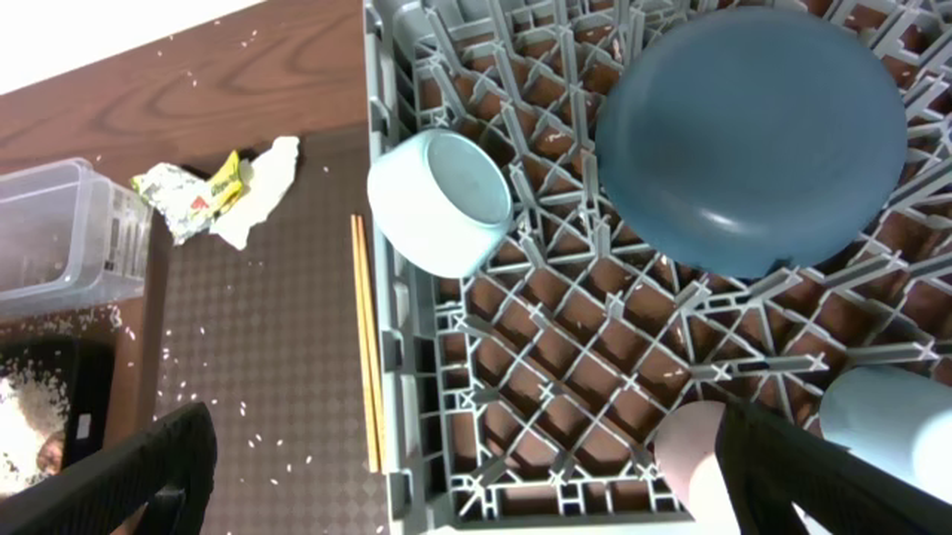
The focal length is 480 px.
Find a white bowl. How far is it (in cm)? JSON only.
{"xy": [438, 190], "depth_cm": 33.0}
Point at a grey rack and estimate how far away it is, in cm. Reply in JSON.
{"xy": [540, 57], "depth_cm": 44.7}
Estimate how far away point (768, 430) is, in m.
0.078
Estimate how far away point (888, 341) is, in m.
0.335
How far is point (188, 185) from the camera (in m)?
0.525
